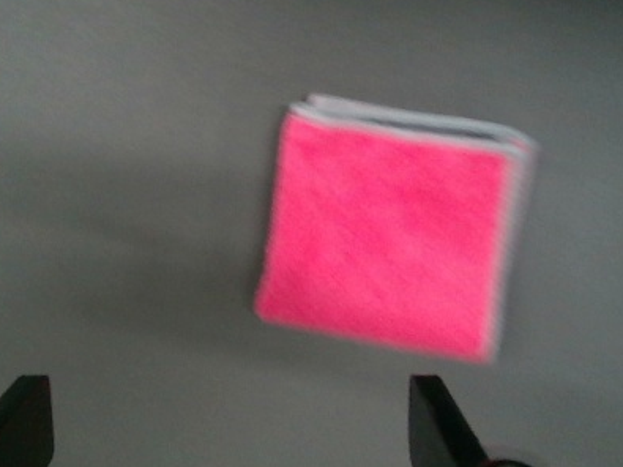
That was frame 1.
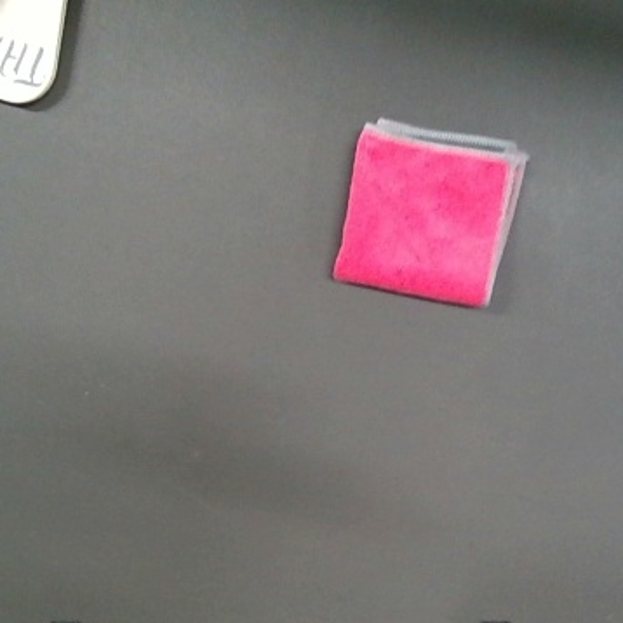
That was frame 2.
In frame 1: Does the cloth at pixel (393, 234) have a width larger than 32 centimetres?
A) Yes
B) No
B
